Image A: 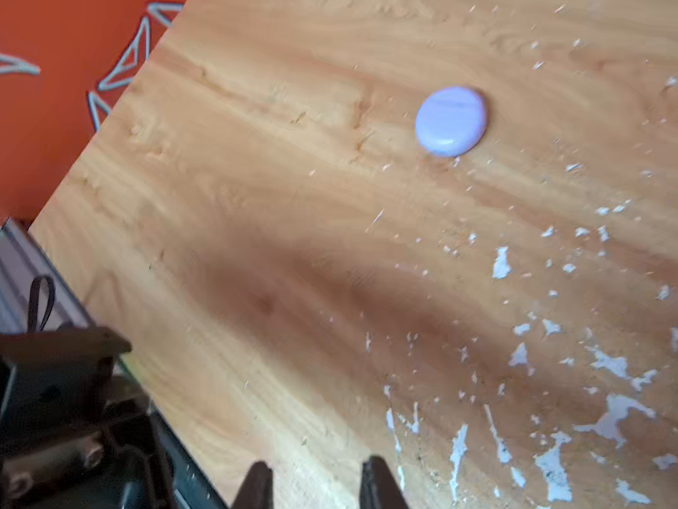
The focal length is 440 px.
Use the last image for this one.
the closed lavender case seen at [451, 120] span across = 5 cm
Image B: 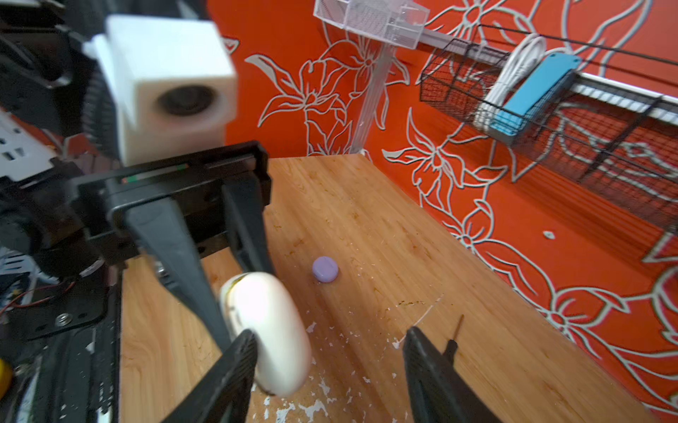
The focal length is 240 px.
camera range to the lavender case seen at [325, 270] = 44 cm
